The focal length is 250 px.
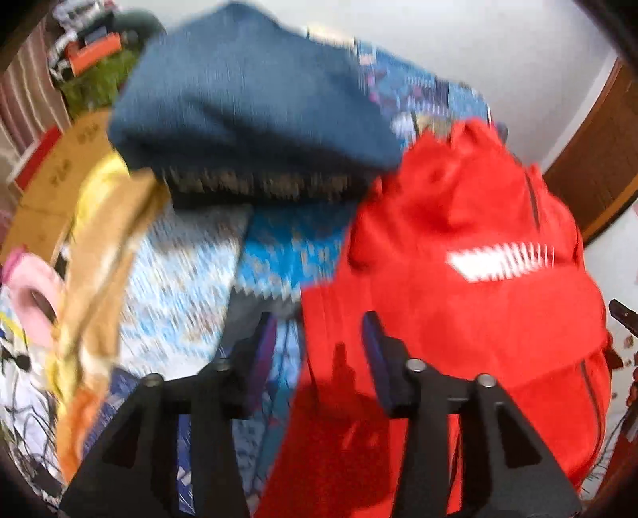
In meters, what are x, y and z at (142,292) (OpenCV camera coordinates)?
(-0.182, 0.036, 0.204)

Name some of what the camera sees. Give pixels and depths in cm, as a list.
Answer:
- bed cover (187, 279): 22.4 cm
- folded dark blue garment (247, 107): 13.5 cm

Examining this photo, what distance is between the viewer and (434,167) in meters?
0.23

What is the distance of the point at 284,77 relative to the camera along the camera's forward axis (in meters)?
0.17

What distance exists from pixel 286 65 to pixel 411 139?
0.719 feet

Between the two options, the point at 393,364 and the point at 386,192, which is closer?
the point at 393,364

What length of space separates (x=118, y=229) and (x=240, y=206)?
0.15 meters

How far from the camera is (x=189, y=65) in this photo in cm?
11.9

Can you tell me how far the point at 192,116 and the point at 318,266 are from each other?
0.19 metres

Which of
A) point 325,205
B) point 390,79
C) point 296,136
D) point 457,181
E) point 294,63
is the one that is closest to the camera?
point 296,136

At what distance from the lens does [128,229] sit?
0.680 ft

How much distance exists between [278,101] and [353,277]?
0.15m

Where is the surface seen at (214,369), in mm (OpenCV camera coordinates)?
(-36, 39, 73)

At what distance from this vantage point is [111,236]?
0.19 m

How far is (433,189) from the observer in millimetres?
231

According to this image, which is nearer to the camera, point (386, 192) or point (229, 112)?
point (229, 112)

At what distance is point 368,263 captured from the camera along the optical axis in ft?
0.69

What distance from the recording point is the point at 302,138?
156 mm
